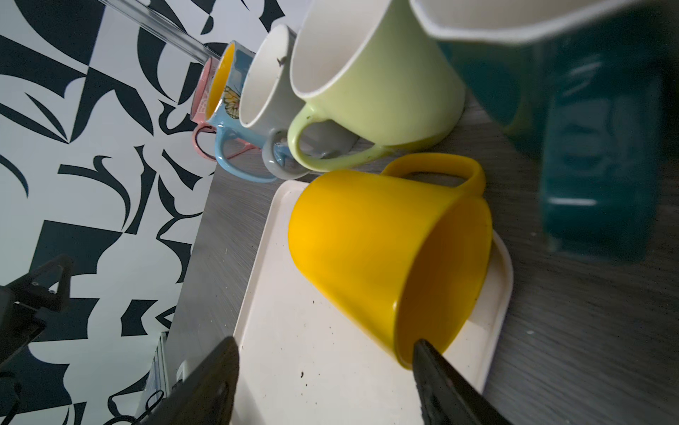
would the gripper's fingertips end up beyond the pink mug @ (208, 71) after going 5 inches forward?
No.
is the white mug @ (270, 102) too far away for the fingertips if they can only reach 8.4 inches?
No.
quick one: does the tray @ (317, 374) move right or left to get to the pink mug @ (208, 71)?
Left.
